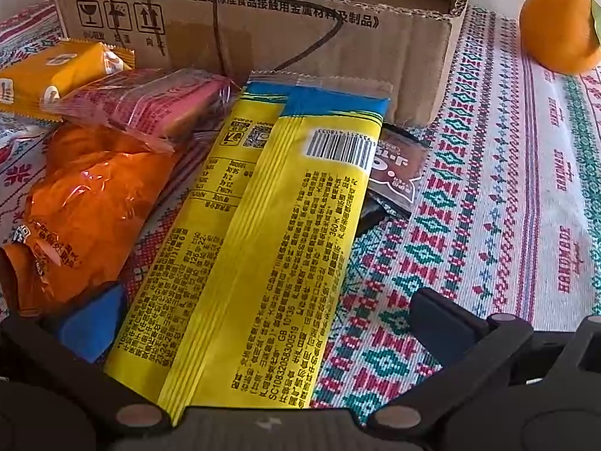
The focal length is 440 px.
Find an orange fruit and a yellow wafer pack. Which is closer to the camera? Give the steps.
Orange fruit: pixel (564, 32), depth ≈ 28.5 cm
Yellow wafer pack: pixel (253, 342), depth ≈ 12.3 cm
Depths: 12.3 < 28.5
Answer: yellow wafer pack
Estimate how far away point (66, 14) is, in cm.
25.6
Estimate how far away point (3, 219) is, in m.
0.182
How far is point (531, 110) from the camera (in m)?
0.264
